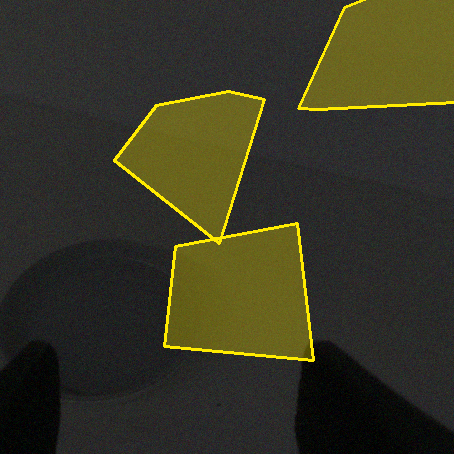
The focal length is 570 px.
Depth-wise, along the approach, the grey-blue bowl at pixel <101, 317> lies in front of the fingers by 36.6 cm.
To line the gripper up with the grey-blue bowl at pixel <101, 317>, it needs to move 5.3 cm left.
